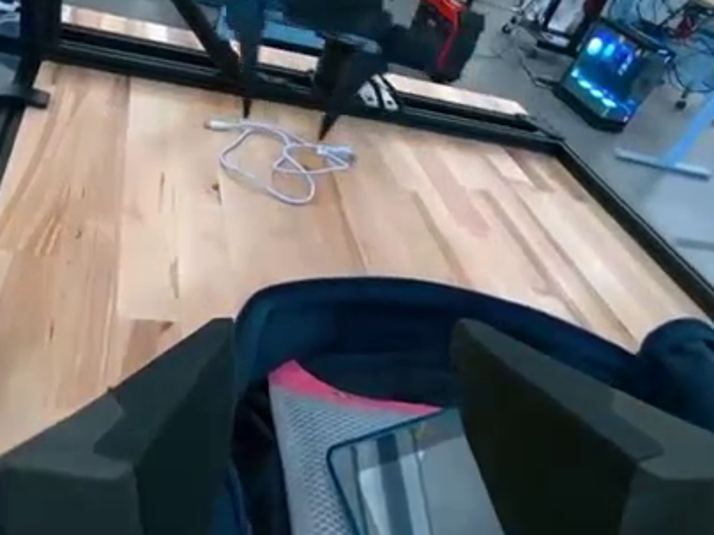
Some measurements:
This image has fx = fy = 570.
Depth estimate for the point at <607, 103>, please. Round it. About 349cm
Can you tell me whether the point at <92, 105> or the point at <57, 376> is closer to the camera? The point at <57, 376>
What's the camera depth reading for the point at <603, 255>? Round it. About 71cm
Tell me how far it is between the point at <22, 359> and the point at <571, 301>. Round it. About 50cm
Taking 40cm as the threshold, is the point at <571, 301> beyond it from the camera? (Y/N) Y
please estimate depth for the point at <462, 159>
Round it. About 77cm
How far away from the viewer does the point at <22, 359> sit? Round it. About 33cm
